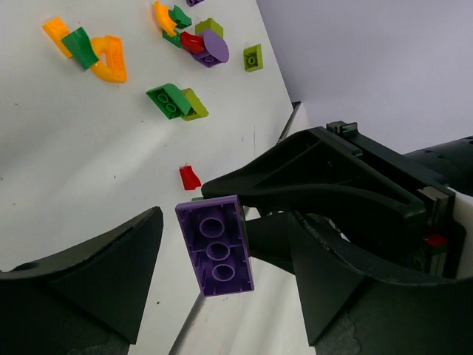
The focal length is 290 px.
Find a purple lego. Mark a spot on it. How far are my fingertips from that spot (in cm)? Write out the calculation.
Where the fingertips would meet: at (224, 213), depth ≈ 14.9 cm
Purple lego: at (212, 227), depth ≈ 15.2 cm
Forward = object depth - fingertip depth = 15.2 - 14.9 = 0.3 cm
Right of the fingertips ≈ -0.6 cm
Down from the fingertips ≈ 0.8 cm
Total distance = √(forward² + right² + down²) = √(0.3² + (-0.6)² + 0.8²) = 1.0 cm
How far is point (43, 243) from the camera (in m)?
0.254
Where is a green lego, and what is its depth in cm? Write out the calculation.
Position in the image: (76, 41)
Edge pixels: (72, 55), (90, 42)
Apparent size = √((90 - 72)² + (55 - 42)²) = 22 px
True size ≈ 2.1 cm
Distance = focal length · true size / apparent size = 290 · 2.1 / 22 = 27.7 cm
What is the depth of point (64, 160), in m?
0.272
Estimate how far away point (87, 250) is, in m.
0.089
